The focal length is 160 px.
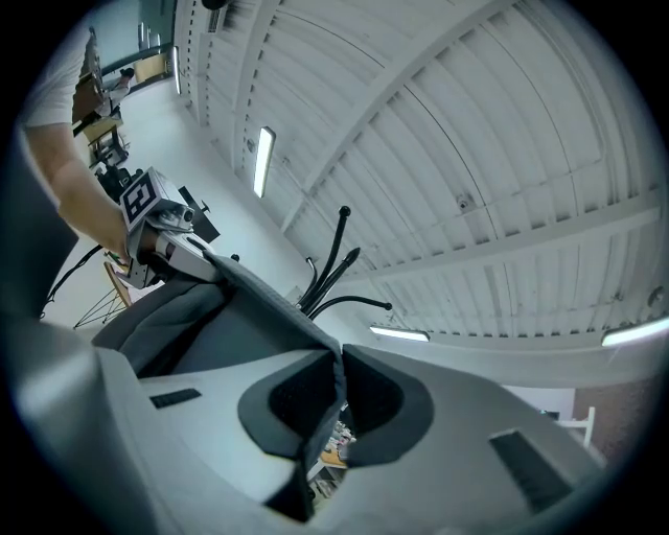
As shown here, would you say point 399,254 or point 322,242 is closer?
point 399,254

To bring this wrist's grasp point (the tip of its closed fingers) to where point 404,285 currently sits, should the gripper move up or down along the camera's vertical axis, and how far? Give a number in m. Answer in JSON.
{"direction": "down", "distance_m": 0.272}

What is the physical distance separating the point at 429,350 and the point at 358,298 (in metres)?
3.19

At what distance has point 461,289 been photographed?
1539mm

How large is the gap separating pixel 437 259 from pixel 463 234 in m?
0.37

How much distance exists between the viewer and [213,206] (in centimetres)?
263.0

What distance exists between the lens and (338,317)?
3.34 m

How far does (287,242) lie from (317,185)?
173.9 centimetres

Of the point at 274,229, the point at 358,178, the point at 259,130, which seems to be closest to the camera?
the point at 358,178

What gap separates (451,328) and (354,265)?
1876 mm

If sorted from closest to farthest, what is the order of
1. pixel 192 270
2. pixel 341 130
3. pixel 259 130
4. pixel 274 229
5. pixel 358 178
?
pixel 192 270 → pixel 341 130 → pixel 358 178 → pixel 259 130 → pixel 274 229

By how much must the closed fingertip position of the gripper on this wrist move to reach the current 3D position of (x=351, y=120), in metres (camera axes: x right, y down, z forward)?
(0.141, -1.190, 0.893)

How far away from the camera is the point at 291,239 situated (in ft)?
10.96

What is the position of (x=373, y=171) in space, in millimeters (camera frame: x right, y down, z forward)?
(373, -882, 1375)

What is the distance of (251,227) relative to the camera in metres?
2.98

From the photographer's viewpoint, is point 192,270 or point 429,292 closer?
point 192,270

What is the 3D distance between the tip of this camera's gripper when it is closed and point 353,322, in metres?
3.71

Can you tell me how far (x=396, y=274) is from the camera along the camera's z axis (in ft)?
6.09

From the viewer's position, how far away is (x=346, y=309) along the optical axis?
3.49 meters

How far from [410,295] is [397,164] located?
1774 mm

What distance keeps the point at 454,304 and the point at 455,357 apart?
4.040 ft

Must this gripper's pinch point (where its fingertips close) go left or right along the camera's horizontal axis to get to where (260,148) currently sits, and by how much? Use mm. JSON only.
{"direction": "left", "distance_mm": 846}

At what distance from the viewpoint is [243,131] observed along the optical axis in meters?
2.04

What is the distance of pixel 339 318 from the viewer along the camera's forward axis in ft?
11.00

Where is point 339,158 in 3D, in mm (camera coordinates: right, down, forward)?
(45, -1106, 1482)

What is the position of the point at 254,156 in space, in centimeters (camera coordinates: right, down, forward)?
(-145.1, -193.7, 234.8)
